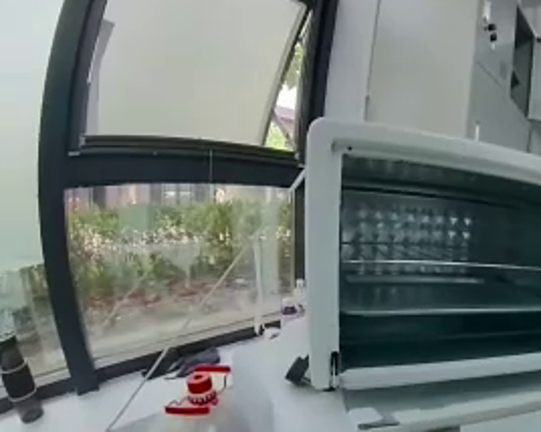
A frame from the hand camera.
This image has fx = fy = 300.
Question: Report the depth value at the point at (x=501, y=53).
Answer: Approximately 86.6cm.

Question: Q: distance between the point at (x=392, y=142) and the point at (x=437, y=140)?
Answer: roughly 4.2cm

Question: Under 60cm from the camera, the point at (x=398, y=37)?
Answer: No.

